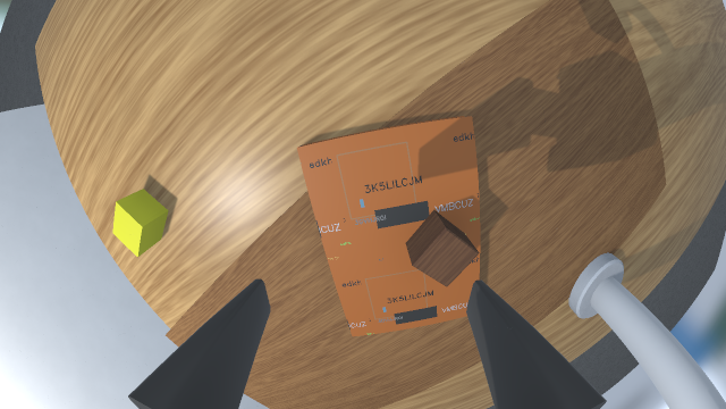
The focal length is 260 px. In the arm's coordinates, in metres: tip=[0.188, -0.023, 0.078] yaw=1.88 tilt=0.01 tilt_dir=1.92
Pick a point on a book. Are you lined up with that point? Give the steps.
Book: at (386, 210)
Spot straight below the gripper: (367, 213)
Error right in the picture ≈ 0.014 m
Error up in the picture ≈ 0.001 m
Picture right, in the arm's axes = (cos(yaw), sin(yaw)) = (cos(1.88), sin(1.88)) = (-0.304, 0.953)
Picture up, in the arm's axes = (-sin(yaw), cos(yaw)) = (-0.953, -0.304)
Move = error right × picture right + error up × picture up = 0.014 × (-0.304, 0.953) + 0.001 × (-0.953, -0.304) = (-0.005, 0.013) m
New position = tip + move = (0.188, -0.023) + (-0.005, 0.013) = (0.183, -0.010) m
Distance to move = √((-0.005)² + 0.013²) = 0.014 m
Lined up (within 0.02 m)? 0.014 < 0.02, so yes
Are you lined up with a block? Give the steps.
Block: at (440, 249)
Spot straight below the gripper: (367, 213)
Error right in the picture ≈ 0.046 m
Error up in the picture ≈ -0.013 m
Picture right, in the arm's axes = (cos(yaw), sin(yaw)) = (cos(1.88), sin(1.88)) = (-0.304, 0.953)
Picture up, in the arm's axes = (-sin(yaw), cos(yaw)) = (-0.953, -0.304)
Move = error right × picture right + error up × picture up = 0.046 × (-0.304, 0.953) + (-0.013) × (-0.953, -0.304) = (-0.002, 0.048) m
New position = tip + move = (0.188, -0.023) + (-0.002, 0.048) = (0.186, 0.025) m
Distance to move = √((-0.002)² + 0.048²) = 0.048 m
Lined up (within 0.02 m)? 0.048 ≥ 0.02, so no
